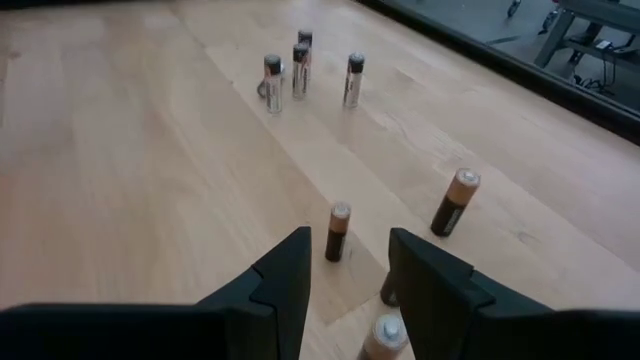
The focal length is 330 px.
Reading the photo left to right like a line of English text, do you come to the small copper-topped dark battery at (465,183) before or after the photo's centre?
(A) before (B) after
(B)
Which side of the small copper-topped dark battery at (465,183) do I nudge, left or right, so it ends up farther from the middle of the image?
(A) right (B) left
(B)
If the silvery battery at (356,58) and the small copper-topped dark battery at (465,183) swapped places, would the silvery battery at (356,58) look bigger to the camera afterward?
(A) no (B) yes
(B)
